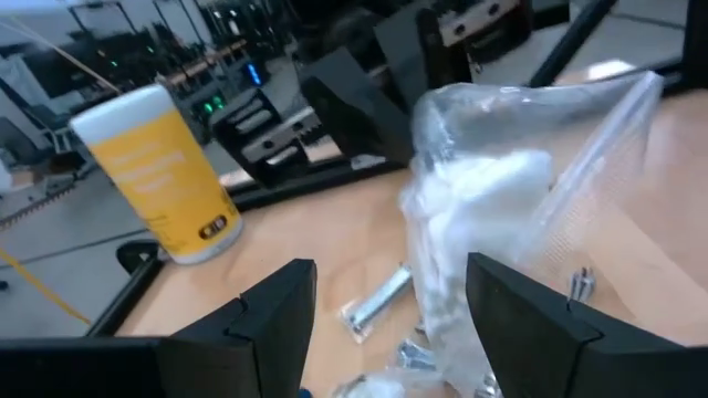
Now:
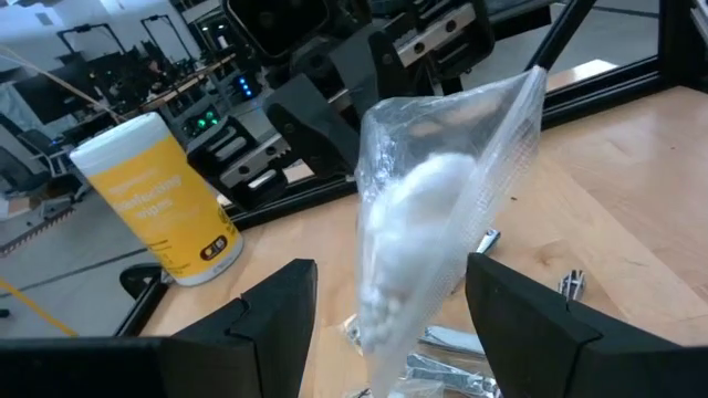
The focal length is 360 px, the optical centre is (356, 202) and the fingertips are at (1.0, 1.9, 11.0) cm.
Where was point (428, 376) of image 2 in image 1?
[428, 367]
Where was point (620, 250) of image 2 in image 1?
[634, 251]
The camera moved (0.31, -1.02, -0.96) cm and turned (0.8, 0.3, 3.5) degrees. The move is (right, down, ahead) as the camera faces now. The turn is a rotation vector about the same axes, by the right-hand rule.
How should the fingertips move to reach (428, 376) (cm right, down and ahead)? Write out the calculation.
Same point in image 1: (428, 367)
Lens distortion: small
Without the rotation = (428, 367) rotated by (-0.8, -0.3, -3.5) degrees = (437, 368)
Disparity in x = 437 - 428 = 9 px, too small to triangulate
Depth ≈ 25.4 cm
Right of the camera = (x - centre x) × depth / focal length = (428 - 356) × 25.4 / 360 = 5.1 cm
Down from the camera = (y - centre y) × depth / focal length = (376 - 202) × 25.4 / 360 = 12.3 cm
Offset = (right, down, depth) - fingertips = (5.1, 12.3, 25.4) - (1.0, 1.9, 11.0) = (4.1, 10.4, 14.4) cm
Between the fingers? no
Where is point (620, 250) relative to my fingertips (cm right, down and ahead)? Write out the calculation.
Same point in image 1: (634, 251)
Lens distortion: small, but the shift is too small to rely on once the turn is undone
Depth ≈ 28.3 cm
Right of the camera ≈ 21.0 cm
Down from the camera ≈ 3.8 cm
Offset = (right, down, depth) - fingertips = (21.0, 3.8, 28.3) - (1.0, 1.9, 11.0) = (20.0, 1.9, 17.3) cm
Between the fingers? no
